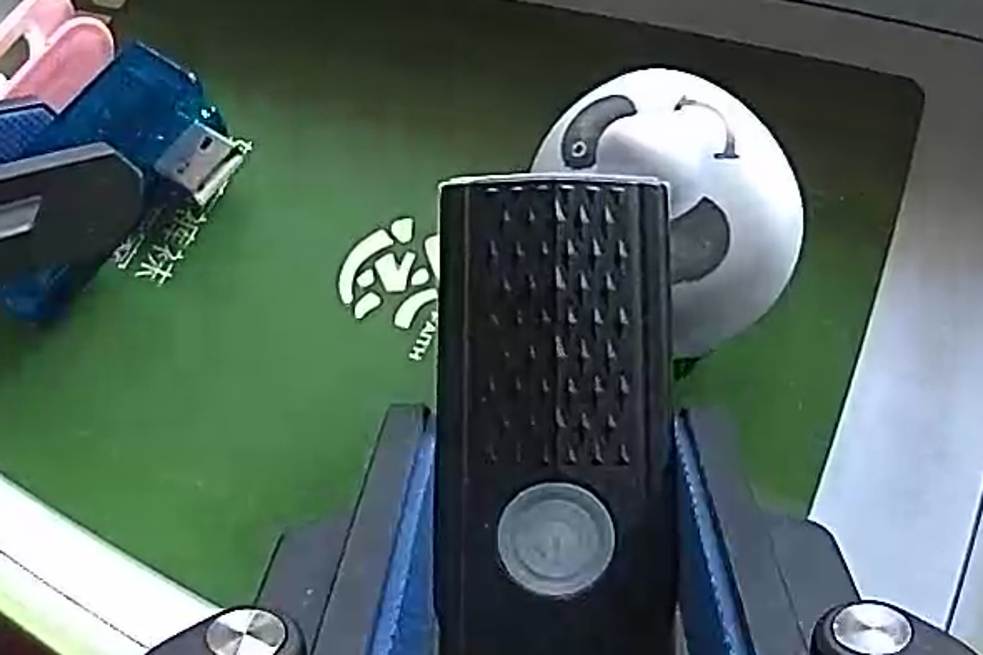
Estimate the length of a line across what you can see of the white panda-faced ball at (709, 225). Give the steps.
True span ≈ 4.0 cm
Edge pixels: (601, 86), (772, 306)
Apparent span = √((772 − 601)² + (306 − 86)²) = 279 px
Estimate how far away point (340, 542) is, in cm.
9.4
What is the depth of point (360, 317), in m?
0.158
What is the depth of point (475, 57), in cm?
18.5
